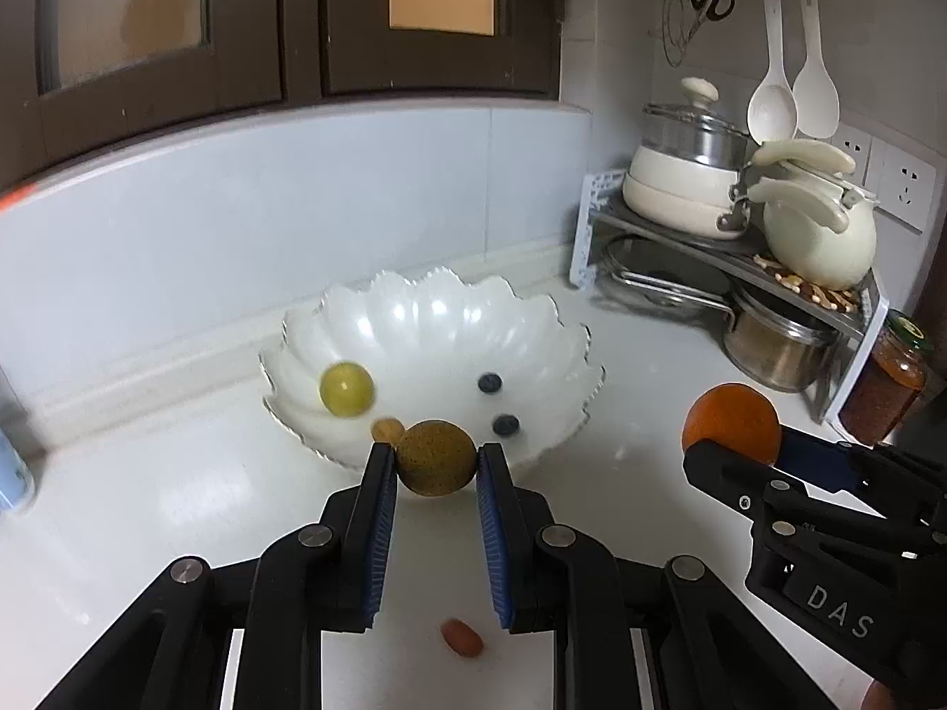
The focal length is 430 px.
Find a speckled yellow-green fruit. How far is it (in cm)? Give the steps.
Location: (434, 449)
Edges: (396, 458), (475, 458)
Size in pixels = 475 − 396 = 79 px
Real size ≈ 2.2 cm
Depth = focal length × real size / size in pixels = 430 × 2.2 / 79 = 12.0 cm
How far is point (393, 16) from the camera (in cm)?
38.6
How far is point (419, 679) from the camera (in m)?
0.20
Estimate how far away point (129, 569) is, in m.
0.23
